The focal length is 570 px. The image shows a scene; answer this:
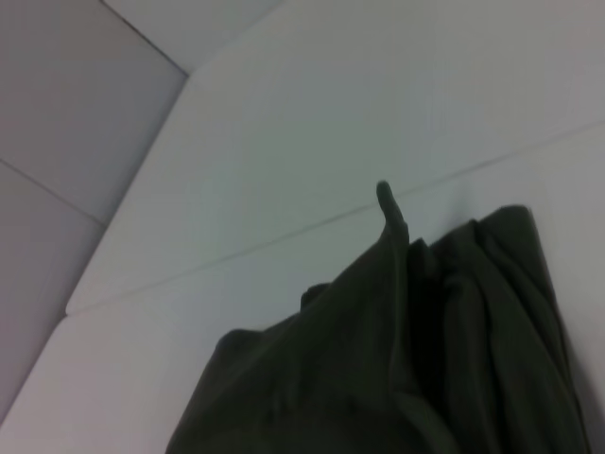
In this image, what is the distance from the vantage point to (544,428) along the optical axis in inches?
9.73

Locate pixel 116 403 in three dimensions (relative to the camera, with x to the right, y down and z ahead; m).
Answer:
(-0.196, 0.179, 0.593)

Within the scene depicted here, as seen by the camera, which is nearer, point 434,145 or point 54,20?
point 434,145

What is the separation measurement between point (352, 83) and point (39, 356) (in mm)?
619

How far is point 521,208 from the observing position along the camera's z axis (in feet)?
1.150

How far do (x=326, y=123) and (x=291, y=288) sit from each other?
21.9 cm

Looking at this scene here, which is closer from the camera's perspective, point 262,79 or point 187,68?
point 262,79

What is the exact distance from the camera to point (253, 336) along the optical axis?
48.0 centimetres

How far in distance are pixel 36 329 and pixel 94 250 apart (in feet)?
0.535

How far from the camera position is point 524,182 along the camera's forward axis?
365mm

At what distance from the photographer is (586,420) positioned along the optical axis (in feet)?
0.827

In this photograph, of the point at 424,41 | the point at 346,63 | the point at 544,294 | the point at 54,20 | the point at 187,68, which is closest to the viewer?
the point at 544,294

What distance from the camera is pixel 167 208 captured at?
2.746 ft

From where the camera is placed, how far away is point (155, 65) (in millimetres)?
1171

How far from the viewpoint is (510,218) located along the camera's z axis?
1.153 ft

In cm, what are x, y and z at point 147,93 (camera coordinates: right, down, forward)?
(-31.7, -27.0, 114.3)

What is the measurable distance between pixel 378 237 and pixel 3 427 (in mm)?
648

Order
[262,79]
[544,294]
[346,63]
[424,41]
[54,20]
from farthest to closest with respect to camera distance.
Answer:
[54,20] → [262,79] → [346,63] → [424,41] → [544,294]

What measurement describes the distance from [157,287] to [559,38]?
0.502 metres

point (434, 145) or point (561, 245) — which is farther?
point (434, 145)

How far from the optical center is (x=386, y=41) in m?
0.639

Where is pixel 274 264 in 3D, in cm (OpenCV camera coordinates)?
(-3.1, 3.3, 52.8)

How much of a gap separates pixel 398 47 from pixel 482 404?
1.425 feet
